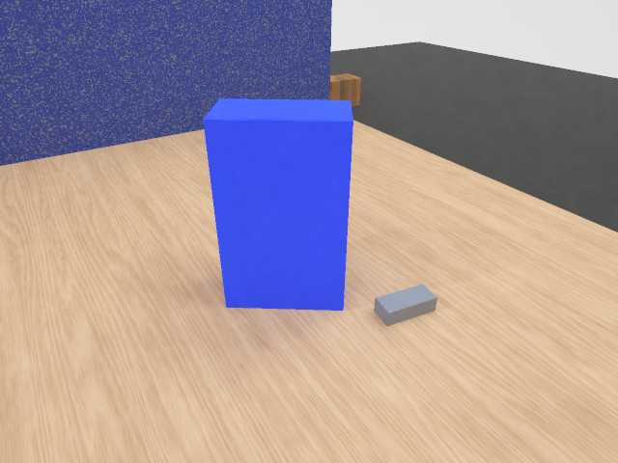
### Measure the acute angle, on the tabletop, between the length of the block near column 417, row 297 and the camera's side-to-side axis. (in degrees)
24

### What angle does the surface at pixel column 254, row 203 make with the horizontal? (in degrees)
90

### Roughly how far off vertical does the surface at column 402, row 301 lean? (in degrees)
90

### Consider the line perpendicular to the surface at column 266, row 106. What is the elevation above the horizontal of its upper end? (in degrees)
90

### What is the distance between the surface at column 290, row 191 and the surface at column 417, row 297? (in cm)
14.7

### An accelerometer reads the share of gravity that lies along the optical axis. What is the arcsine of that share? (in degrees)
31

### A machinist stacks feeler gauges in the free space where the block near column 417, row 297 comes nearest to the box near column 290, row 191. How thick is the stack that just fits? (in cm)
2.7

